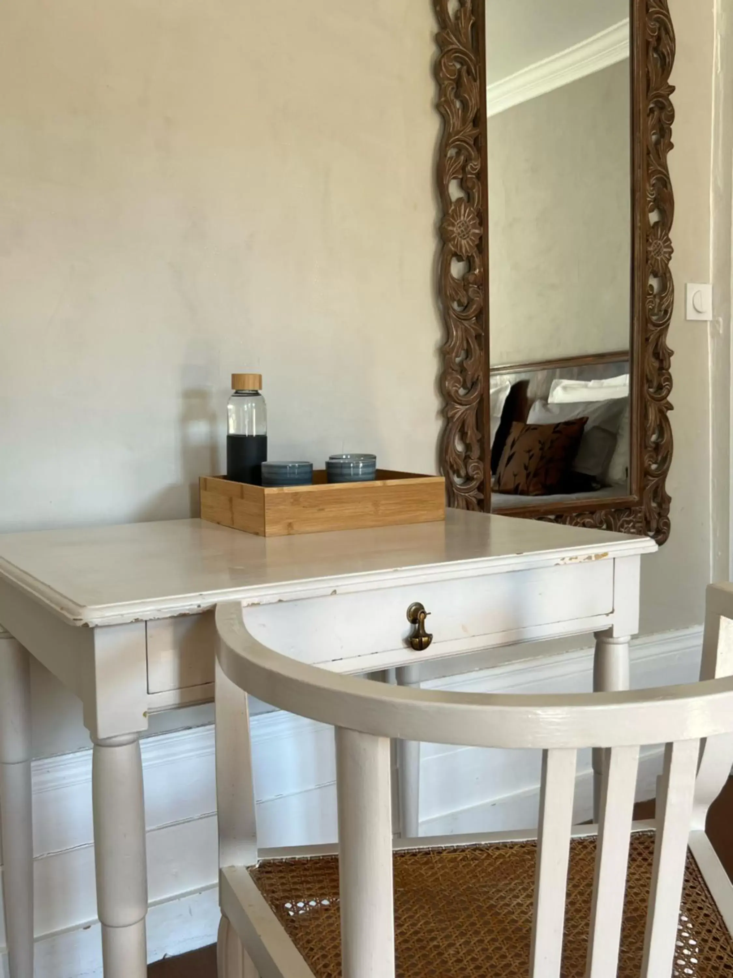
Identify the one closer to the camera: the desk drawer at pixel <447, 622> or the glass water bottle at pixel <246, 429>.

The desk drawer

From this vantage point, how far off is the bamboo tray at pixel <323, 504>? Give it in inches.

73.1 inches

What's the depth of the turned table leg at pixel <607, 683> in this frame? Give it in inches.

71.2 inches

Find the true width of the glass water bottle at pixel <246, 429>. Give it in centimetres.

5.7 centimetres

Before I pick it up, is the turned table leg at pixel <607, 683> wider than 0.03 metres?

Yes

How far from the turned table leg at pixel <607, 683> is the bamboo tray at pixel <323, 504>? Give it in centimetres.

45.8 centimetres

